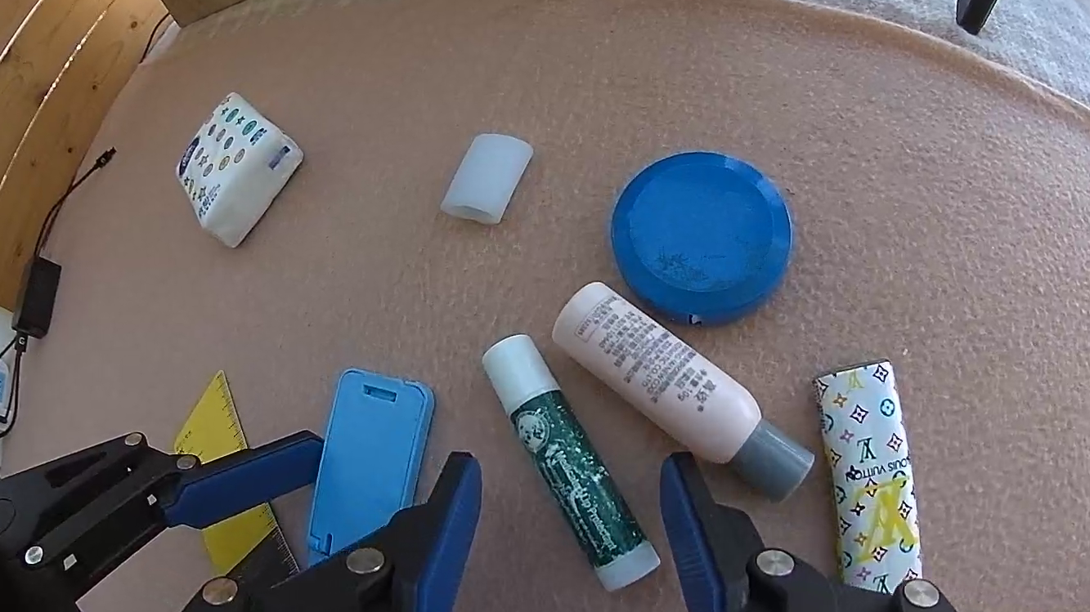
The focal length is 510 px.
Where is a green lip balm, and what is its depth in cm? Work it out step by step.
Location: (567, 463)
Opposite edges: (541, 476), (592, 447)
Span in the image = √((592 − 541)² + (476 − 447)²) = 59 px
Real span ≈ 1.4 cm
Depth = focal length × real span / span in the image = 510 × 1.4 / 59 = 12.1 cm
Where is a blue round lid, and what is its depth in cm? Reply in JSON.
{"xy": [699, 224], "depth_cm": 12.9}
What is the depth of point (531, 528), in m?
0.132
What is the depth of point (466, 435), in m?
0.144
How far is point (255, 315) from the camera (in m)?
0.180
